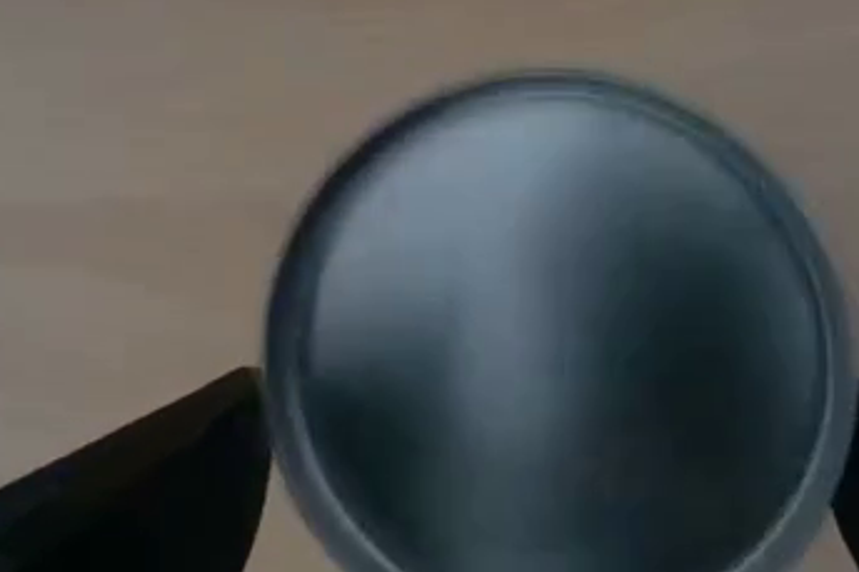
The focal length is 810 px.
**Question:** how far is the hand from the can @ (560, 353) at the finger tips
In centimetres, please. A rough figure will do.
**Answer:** around 2 centimetres

